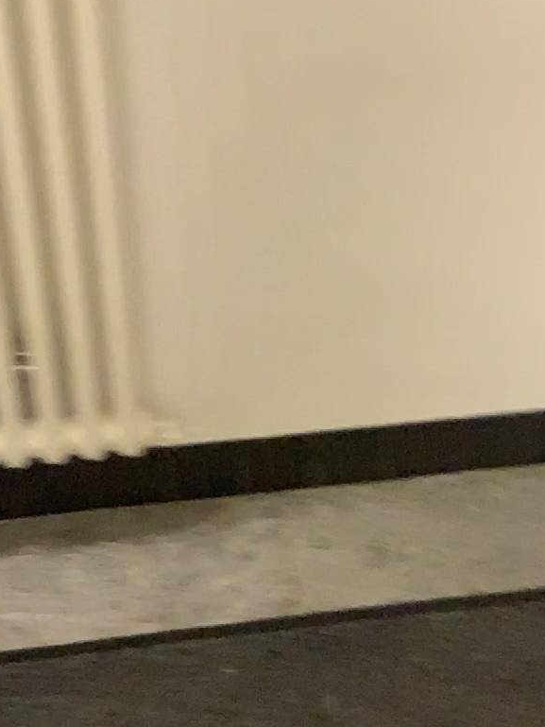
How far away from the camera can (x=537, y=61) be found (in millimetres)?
1711

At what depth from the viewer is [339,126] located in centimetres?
173

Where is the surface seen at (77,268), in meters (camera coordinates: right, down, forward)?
(-0.23, -0.11, 1.78)

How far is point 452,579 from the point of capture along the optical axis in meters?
1.88

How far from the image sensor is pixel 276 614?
1841 mm

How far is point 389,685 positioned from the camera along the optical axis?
174 centimetres

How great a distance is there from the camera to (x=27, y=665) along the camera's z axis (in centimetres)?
180

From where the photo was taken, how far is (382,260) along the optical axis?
1847 mm

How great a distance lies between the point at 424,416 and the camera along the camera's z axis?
6.58 feet

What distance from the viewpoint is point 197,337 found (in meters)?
1.88

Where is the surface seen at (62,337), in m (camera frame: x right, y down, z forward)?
(-0.25, -0.03, 1.83)
